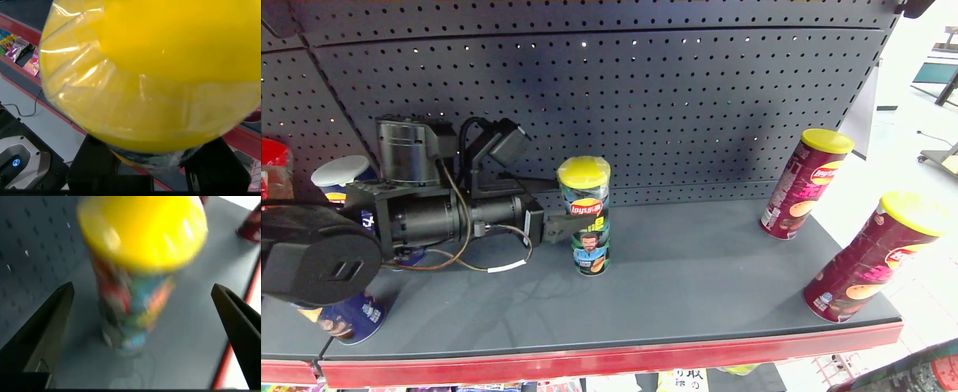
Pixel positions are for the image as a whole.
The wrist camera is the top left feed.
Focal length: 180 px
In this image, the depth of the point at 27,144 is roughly 39.8 centimetres.
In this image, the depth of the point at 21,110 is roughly 140.9 centimetres.
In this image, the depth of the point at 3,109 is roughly 44.5 centimetres.
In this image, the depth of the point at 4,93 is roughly 147.3 centimetres.
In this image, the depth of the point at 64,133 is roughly 130.1 centimetres.
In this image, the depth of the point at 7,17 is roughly 49.9 centimetres.
